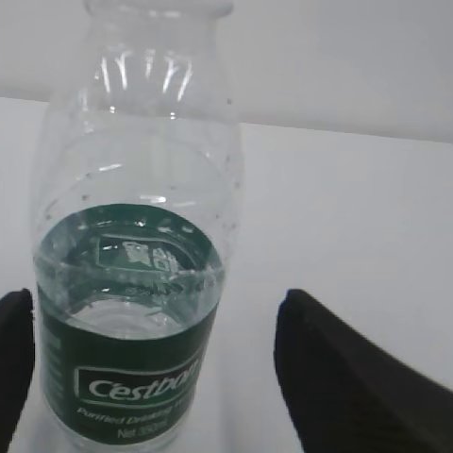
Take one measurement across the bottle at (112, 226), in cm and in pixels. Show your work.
Real size ≈ 12.6 cm
Endpoints: (31, 226), (237, 226)
Apparent size = 237 - 31 = 206 px
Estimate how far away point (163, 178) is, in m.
0.33
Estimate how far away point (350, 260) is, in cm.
27.5
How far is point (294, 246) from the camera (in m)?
0.28
